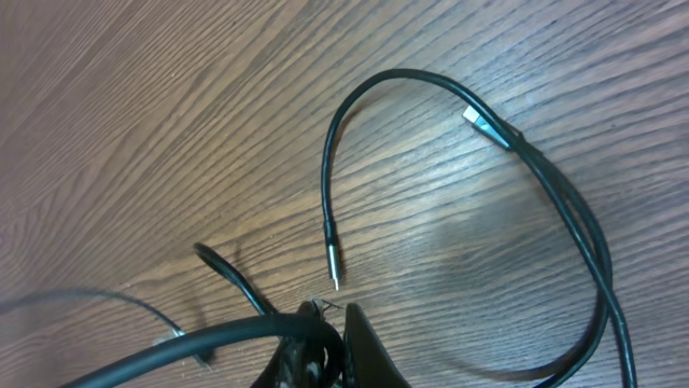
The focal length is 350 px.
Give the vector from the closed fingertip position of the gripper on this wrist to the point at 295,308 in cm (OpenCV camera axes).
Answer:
(-3.2, 4.6, 14.9)

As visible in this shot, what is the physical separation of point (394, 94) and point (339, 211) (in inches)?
3.12

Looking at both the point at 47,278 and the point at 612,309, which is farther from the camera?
the point at 47,278

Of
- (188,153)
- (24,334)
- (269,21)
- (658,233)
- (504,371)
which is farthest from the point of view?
(24,334)

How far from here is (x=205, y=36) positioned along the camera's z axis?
0.262 meters

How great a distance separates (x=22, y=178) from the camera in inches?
15.13

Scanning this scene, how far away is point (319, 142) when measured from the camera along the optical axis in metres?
0.228

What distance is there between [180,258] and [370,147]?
0.187m

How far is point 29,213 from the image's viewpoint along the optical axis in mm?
383

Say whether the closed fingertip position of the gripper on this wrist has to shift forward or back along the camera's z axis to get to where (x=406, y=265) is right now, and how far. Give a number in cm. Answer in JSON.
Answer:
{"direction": "forward", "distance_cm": 11.4}

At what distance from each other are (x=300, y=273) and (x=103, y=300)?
230 millimetres

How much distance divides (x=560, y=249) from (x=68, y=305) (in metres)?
0.446

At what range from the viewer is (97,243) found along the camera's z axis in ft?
1.096

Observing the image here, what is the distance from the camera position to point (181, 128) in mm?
278

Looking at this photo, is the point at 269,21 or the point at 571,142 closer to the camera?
the point at 571,142

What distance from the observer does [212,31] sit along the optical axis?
0.849ft

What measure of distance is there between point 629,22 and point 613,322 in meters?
0.140

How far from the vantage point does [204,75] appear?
265 mm

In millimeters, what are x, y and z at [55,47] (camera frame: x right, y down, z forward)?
(-284, -143, 343)

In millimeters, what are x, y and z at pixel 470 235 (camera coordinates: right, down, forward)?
(71, 24, 192)

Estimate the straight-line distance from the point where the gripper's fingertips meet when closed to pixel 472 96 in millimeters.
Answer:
122

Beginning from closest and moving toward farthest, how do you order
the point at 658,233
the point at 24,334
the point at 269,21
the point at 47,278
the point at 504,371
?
1. the point at 658,233
2. the point at 504,371
3. the point at 269,21
4. the point at 47,278
5. the point at 24,334

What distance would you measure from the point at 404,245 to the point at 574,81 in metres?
0.121

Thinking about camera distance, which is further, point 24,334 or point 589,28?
point 24,334

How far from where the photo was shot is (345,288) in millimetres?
226

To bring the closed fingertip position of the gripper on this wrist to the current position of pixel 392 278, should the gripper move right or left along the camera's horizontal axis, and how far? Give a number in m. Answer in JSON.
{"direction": "right", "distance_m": 0.031}

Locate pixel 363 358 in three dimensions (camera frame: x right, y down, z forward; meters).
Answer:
(0.004, 0.030, 0.064)
